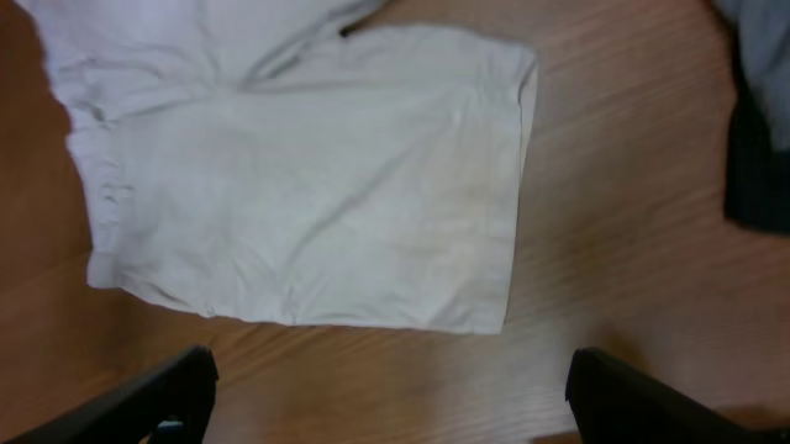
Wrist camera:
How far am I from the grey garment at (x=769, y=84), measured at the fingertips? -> Around 34.5 centimeters, I'd say.
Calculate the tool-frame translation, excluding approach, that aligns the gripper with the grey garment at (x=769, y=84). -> It's 26.1 centimeters right and 4.2 centimeters up in the gripper's frame.
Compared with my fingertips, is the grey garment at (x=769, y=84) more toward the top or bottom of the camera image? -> The grey garment at (x=769, y=84) is closer to the top edge than the fingertips.
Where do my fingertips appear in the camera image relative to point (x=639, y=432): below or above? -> The fingertips appear above point (x=639, y=432) in the camera image.
